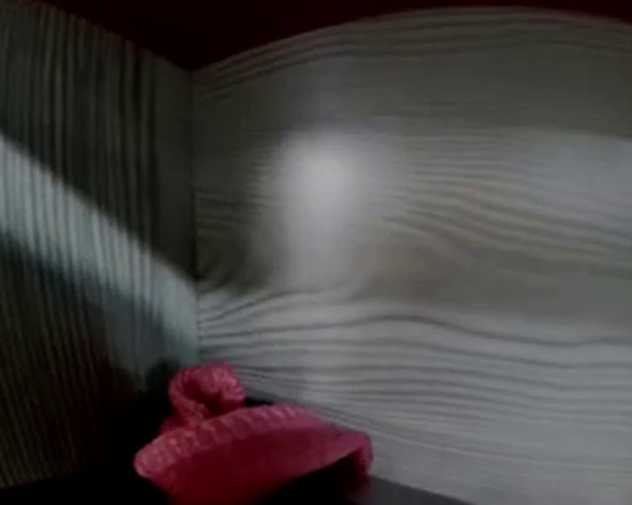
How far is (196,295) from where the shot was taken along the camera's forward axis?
0.109 m

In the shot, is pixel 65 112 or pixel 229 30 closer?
pixel 65 112

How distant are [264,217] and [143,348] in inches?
2.44

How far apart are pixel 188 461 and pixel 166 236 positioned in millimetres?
75

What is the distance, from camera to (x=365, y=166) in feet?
0.303

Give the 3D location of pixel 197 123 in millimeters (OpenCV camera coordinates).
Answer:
(-43, -52, 106)

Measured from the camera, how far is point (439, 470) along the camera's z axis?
3.42 inches

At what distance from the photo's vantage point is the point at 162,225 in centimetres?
9.3

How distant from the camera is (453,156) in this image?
8.6 cm

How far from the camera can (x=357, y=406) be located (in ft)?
0.311

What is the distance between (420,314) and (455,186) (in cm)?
3.7

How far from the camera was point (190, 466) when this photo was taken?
0.064 m

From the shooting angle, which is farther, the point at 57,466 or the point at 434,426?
the point at 434,426

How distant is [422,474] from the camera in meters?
0.089

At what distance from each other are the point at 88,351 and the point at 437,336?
0.104 meters

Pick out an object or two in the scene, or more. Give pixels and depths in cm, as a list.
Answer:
- shelf (469, 275): 8.6 cm

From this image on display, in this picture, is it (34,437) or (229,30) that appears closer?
(34,437)

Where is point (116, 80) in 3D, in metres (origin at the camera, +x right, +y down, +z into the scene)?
(-0.056, -0.057, 0.073)
